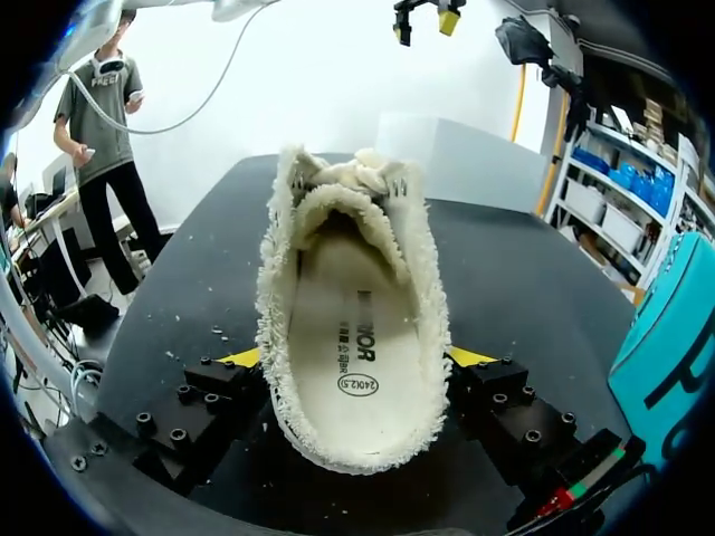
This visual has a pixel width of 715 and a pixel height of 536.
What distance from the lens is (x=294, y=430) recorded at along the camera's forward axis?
60 mm

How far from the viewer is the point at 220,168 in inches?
52.27

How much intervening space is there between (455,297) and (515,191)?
36.6cm

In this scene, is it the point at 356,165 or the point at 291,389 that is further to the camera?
the point at 356,165

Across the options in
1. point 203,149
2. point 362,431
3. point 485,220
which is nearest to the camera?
point 362,431

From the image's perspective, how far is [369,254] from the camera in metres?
0.136

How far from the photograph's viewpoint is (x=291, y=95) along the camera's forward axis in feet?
3.810

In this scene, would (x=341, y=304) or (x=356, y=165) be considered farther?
(x=356, y=165)

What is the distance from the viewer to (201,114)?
1071mm

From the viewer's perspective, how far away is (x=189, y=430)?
4.0 centimetres

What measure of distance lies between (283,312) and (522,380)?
0.322 feet

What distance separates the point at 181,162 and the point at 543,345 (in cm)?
194.1

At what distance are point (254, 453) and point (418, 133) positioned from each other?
470mm

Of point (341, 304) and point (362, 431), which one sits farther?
point (341, 304)

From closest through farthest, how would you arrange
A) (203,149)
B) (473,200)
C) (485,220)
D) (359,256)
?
1. (359,256)
2. (485,220)
3. (473,200)
4. (203,149)

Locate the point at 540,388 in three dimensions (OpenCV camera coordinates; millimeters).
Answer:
(125, 85, 110)

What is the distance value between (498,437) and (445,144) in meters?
0.383

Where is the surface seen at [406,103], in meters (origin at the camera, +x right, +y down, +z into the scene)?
(0.320, -1.087, 1.304)

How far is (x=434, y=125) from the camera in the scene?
316 millimetres

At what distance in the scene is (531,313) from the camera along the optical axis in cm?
17.2

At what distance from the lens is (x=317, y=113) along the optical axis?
4.157 feet

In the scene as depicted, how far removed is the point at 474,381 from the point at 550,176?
2.012 meters

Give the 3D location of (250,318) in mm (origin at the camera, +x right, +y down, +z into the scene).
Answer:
(-71, 36, 143)
